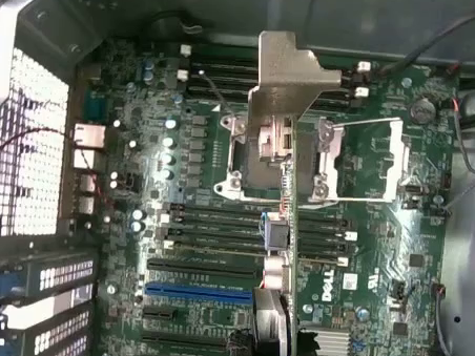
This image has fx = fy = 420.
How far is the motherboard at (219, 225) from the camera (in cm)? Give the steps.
Actual span: about 29.4 cm
Edges: (91, 219), (443, 236)
Span in the image = sqrt((443 - 91)^2 + (236 - 219)^2) = 352 px
Distance = focal length * actual span / span in the image = 420 * 29.4 / 352 = 35.1 cm
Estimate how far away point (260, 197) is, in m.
0.344
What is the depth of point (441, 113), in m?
0.342
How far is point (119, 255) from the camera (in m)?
0.348
